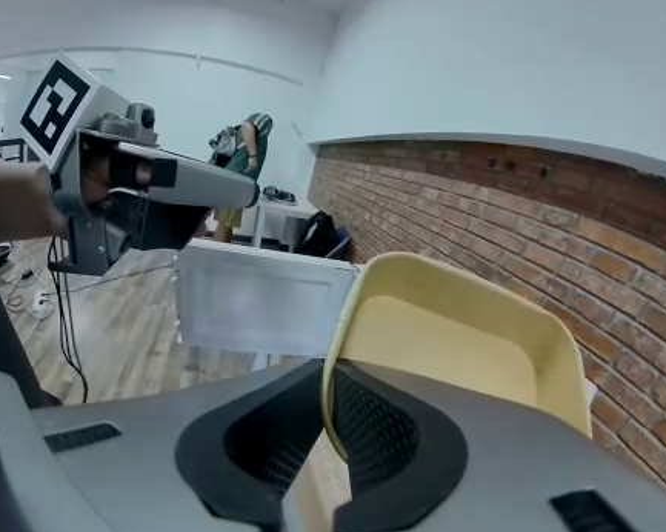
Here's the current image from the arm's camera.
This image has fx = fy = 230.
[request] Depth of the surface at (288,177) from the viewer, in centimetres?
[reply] 259 centimetres
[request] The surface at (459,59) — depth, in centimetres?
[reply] 58 centimetres
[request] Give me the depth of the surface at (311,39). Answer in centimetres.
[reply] 188 centimetres
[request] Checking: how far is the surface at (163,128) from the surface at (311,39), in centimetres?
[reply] 192 centimetres
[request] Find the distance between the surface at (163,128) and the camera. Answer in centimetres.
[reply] 196 centimetres
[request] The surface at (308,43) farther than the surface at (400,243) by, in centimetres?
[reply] 80 centimetres
